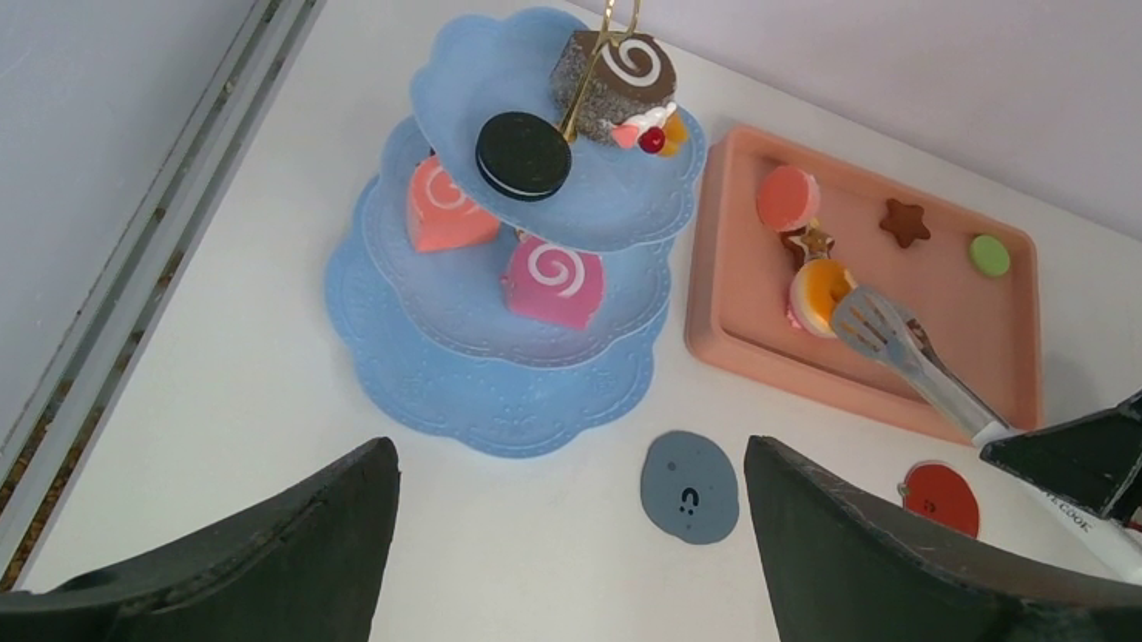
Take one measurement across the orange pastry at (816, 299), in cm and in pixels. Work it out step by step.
Physical size: about 6.4 cm
Endpoints: (806, 329), (831, 259)
Size in pixels = sqrt((831 - 806)^2 + (329 - 259)^2) = 74 px
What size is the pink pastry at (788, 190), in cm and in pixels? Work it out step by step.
Physical size: about 5.9 cm
Endpoints: (788, 165), (788, 232)
Size in pixels = 232 - 165 = 67 px
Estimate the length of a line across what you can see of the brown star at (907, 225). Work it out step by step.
Physical size: about 4.7 cm
Endpoints: (882, 218), (929, 232)
Size in pixels = sqrt((929 - 882)^2 + (232 - 218)^2) = 49 px
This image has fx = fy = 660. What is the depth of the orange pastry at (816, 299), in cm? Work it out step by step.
Depth = focal length * physical size / size in pixels = 660 * 6.4 / 74 = 57.1 cm
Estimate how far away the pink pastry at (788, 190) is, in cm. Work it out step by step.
Depth = focal length * physical size / size in pixels = 660 * 5.9 / 67 = 58.1 cm
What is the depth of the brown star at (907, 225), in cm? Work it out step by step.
Depth = focal length * physical size / size in pixels = 660 * 4.7 / 49 = 63.3 cm
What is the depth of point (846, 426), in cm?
57.8
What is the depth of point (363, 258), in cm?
49.9
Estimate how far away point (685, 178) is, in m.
0.351
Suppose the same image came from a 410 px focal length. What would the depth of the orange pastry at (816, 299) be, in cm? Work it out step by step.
Depth = focal length * physical size / size in pixels = 410 * 6.4 / 74 = 35.5 cm
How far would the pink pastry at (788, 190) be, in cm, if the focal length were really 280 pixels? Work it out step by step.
Depth = focal length * physical size / size in pixels = 280 * 5.9 / 67 = 24.7 cm
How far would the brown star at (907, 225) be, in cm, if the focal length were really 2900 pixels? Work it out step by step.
Depth = focal length * physical size / size in pixels = 2900 * 4.7 / 49 = 278.2 cm
